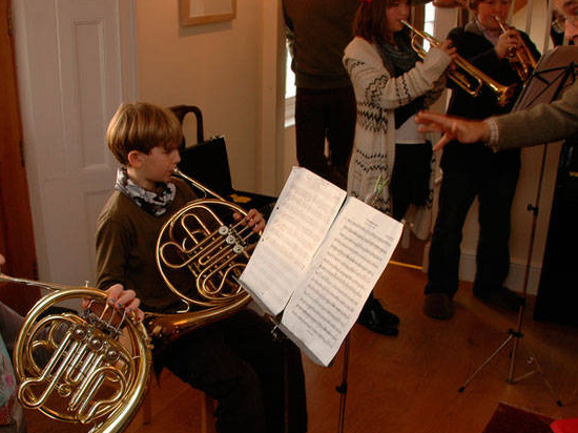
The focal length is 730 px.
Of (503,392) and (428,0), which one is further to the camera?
(428,0)

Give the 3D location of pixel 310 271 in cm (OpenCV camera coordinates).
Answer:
(5, 12, 153)

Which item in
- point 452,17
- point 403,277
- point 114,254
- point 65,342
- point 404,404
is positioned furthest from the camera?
point 452,17

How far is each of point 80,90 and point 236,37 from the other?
1.29m

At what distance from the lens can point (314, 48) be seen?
3.94 meters

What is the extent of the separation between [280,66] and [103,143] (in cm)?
147

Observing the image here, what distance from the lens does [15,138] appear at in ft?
9.02

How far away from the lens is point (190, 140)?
3.67 meters

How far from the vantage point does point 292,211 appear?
5.39 feet

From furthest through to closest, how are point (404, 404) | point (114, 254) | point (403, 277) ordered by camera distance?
1. point (403, 277)
2. point (404, 404)
3. point (114, 254)

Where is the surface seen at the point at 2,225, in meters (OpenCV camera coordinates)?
(-1.09, 0.03, 2.78)

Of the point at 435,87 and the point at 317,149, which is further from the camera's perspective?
the point at 317,149

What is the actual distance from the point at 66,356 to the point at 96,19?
68.1 inches

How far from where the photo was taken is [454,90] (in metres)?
3.14

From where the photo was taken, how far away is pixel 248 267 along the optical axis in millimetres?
1668

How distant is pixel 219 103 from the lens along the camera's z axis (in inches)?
152

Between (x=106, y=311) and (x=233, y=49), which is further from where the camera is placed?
(x=233, y=49)

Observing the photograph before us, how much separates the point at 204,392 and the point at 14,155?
1.23 meters

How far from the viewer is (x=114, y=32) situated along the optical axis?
2.91m

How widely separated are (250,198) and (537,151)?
1.34 meters

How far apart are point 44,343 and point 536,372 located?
6.77 ft

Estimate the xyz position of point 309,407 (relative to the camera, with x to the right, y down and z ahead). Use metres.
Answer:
(0.07, 0.69, 2.63)

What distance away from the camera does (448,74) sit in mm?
2978
